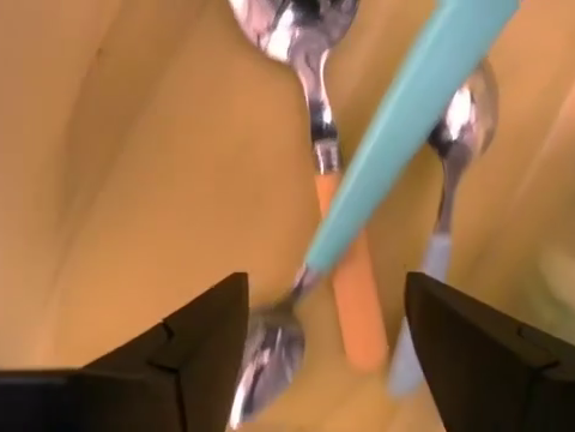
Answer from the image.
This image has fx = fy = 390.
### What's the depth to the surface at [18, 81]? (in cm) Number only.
12.8

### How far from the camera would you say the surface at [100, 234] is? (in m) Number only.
0.149

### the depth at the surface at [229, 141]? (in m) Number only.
0.139

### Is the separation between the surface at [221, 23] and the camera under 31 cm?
yes

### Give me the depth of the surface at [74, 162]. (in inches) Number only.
5.5

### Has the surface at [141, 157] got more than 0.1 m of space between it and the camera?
yes

